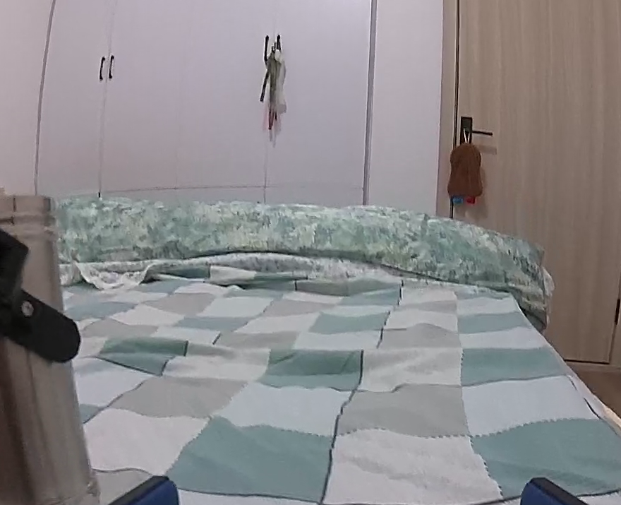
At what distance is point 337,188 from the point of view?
2171 millimetres

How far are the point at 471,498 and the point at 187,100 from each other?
2.283 m

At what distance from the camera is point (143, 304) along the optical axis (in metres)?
0.790

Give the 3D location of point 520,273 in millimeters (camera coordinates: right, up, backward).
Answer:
(425, -33, -1012)

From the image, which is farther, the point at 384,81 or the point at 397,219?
the point at 384,81

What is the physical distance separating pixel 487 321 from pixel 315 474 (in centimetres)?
42.6

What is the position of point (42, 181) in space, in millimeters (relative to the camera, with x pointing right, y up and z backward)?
(-1373, 419, -2451)

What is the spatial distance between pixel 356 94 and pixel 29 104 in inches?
64.40

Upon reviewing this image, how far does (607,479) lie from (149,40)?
253.9cm

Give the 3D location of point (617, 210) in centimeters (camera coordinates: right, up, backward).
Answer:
(127.7, 23.0, -195.2)

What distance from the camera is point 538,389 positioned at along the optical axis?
38.1 centimetres

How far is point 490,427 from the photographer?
33.1 cm

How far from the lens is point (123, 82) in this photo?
2.328 metres

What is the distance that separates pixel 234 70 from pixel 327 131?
51.1 cm

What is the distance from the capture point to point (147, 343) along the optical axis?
0.543 meters

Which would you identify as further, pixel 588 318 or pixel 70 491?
pixel 588 318

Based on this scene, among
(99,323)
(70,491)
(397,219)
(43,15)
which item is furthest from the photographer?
(43,15)

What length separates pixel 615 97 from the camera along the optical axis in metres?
1.920

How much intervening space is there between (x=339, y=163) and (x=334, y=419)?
186.3 centimetres

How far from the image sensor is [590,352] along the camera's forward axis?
200.7 cm

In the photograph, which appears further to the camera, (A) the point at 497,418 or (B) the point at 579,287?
(B) the point at 579,287

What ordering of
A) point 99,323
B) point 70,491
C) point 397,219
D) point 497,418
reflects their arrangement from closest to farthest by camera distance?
point 70,491 < point 497,418 < point 99,323 < point 397,219

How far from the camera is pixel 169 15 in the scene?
226.6 cm
